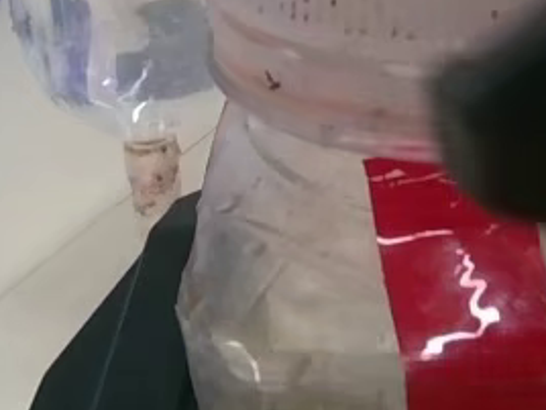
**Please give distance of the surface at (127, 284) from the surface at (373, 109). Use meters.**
0.028m.

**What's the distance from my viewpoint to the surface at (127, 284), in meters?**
0.073m.

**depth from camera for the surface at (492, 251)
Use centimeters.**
6.1cm.

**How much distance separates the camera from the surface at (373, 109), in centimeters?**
6.0cm.

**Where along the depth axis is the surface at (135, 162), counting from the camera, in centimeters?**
25.4cm.

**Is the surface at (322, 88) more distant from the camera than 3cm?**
Yes.

